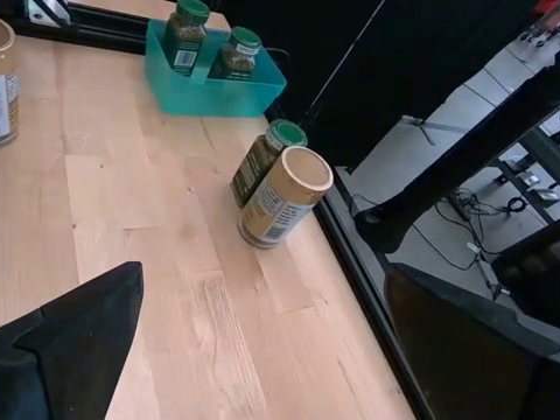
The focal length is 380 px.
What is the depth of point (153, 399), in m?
0.300
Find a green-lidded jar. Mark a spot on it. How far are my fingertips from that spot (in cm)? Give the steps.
Where the fingertips would meet: pixel (265, 276), depth ≈ 10.9 cm
Green-lidded jar: pixel (285, 134), depth ≈ 39.8 cm
Forward = object depth − fingertip depth = 39.8 − 10.9 = 28.9 cm
Right of the fingertips ≈ 4.9 cm
Down from the fingertips ≈ -10.0 cm
Straight-line distance = √(forward² + right² + down²) = √(28.9² + 4.9² + (-10.0)²) = 31.0 cm
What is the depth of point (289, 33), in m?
1.331
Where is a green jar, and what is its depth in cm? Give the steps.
Position in the image: (232, 68)
Edge pixels: (228, 78), (249, 30)
Size in pixels = √((249 − 228)² + (78 − 30)²) = 52 px
Real size ≈ 6.7 cm
Depth = focal length × real size / size in pixels = 380 × 6.7 / 52 = 49.0 cm
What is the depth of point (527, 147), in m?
2.184
